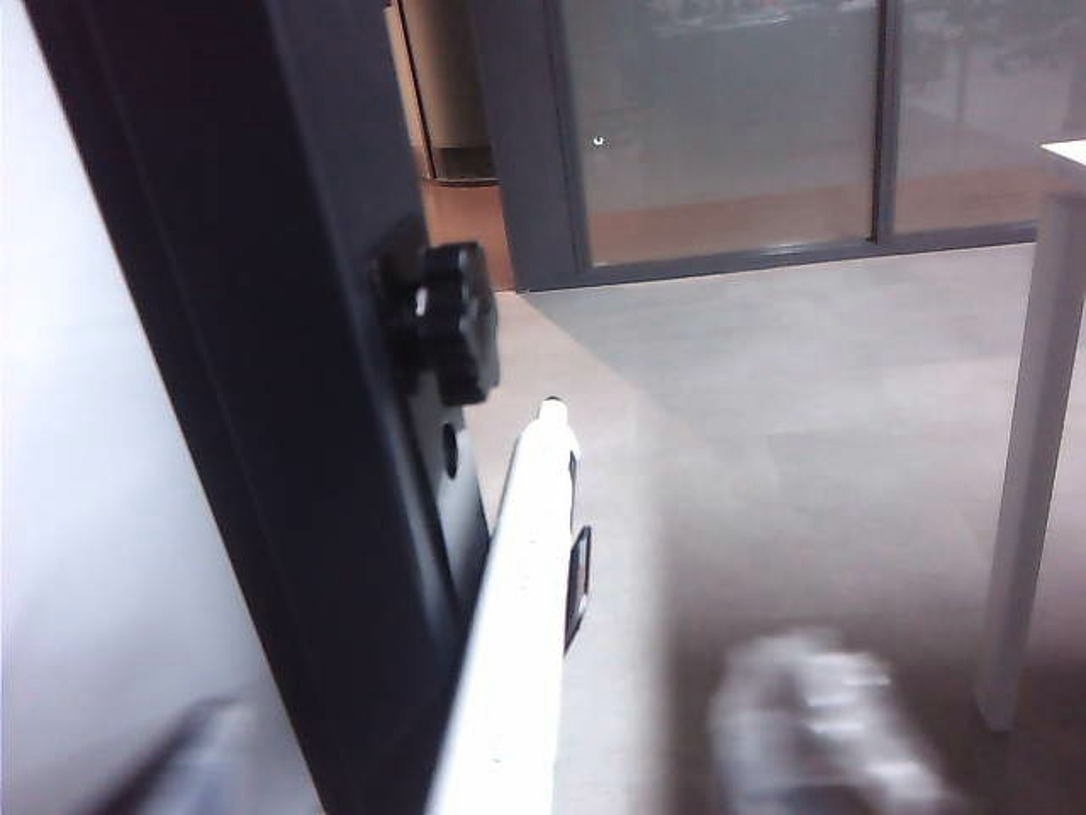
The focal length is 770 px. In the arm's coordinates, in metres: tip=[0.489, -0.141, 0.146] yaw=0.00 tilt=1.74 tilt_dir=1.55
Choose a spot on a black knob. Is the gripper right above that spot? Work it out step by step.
Black knob: at (450, 321)
Going straight down, the gripper lands at: (488, 745)
Error right in the picture ~ 0.000 m
Error up in the picture ~ 0.023 m
Picture right, in the arm's axes = (cos(yaw), sin(yaw)) = (cos(0.00), sin(0.00)) = (1.000, 0.000)
Picture up, in the arm's axes = (-sin(yaw), cos(yaw)) = (0.000, 1.000)
Move = error right * picture right + error up * picture up = 0.000 * (1.000, 0.000) + 0.023 * (0.000, 1.000) = (0.000, 0.023) m
Target = tip + move = (0.489, -0.141) + (0.000, 0.023) = (0.489, -0.118) m
Distance to move = sqrt(0.000**2 + 0.023**2) = 0.023 m
Lined up (within 0.02 m)? 0.023 >= 0.02, so no
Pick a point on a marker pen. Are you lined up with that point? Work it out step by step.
Marker pen: at (518, 593)
Going straight down, the gripper lands at: (488, 745)
Error right in the picture ~ 0.002 m
Error up in the picture ~ 0.028 m
Picture right, in the arm's axes = (cos(yaw), sin(yaw)) = (cos(0.00), sin(0.00)) = (1.000, 0.000)
Picture up, in the arm's axes = (-sin(yaw), cos(yaw)) = (0.000, 1.000)
Move = error right * picture right + error up * picture up = 0.002 * (1.000, 0.000) + 0.028 * (0.000, 1.000) = (0.002, 0.028) m
Target = tip + move = (0.489, -0.141) + (0.002, 0.028) = (0.491, -0.113) m
Distance to move = sqrt(0.002**2 + 0.028**2) = 0.028 m
Lined up (within 0.02 m)? 0.028 >= 0.02, so no
